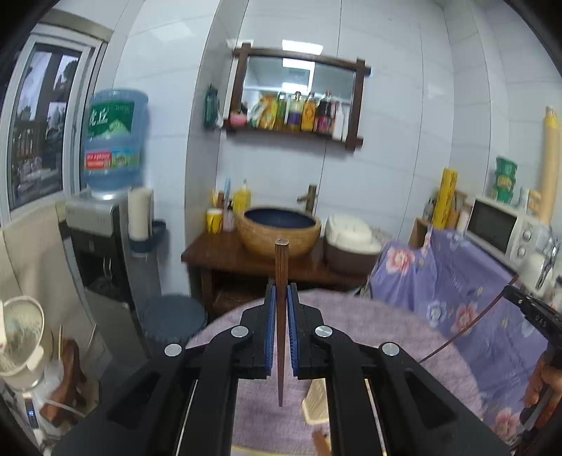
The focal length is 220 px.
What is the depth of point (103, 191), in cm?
59.2
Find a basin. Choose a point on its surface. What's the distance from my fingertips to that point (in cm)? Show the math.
Where the fingertips would meet: pixel (281, 291), depth ≈ 13.1 cm
Basin: pixel (260, 227), depth ≈ 83.8 cm
Ahead = object depth - fingertip depth = 83.8 - 13.1 = 70.7 cm
Right of the fingertips ≈ -8.2 cm
Down from the fingertips ≈ -6.8 cm
Straight-line distance = √(ahead² + right² + down²) = √(70.7² + (-8.2)² + (-6.8)²) = 71.5 cm
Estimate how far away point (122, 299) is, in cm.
68.6
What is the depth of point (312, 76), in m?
0.96
